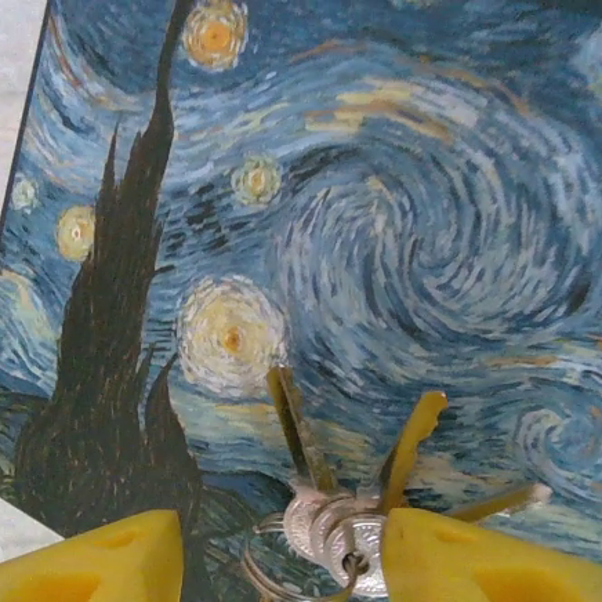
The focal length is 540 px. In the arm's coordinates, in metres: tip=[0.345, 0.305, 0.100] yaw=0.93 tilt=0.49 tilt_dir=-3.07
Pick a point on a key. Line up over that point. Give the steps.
Key: at (354, 532)
Spot straight below the gripper: (296, 520)
Gap right in the image ~ 0.011 m
Gap up in the image ~ 0.001 m
Image right, in the arm's axes = (cos(yaw), sin(yaw)) = (cos(0.93), sin(0.93)) = (0.598, 0.802)
Image up, in the arm's axes = (-sin(yaw), cos(yaw)) = (-0.802, 0.598)
Move = gap right * image right + gap up * image up = 0.011 * (0.598, 0.802) + 0.001 * (-0.802, 0.598) = (0.006, 0.009) m
New position = tip + move = (0.345, 0.305) + (0.006, 0.009) = (0.351, 0.314) m
Distance to move = sqrt(0.006**2 + 0.009**2) = 0.011 m
Lined up already (within 0.02 m)? 0.011 < 0.02, so yes
